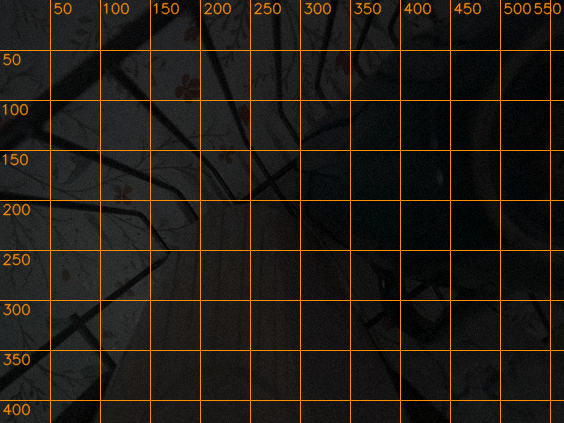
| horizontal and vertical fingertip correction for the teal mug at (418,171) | Right 39 mm, then up 70 mm. |
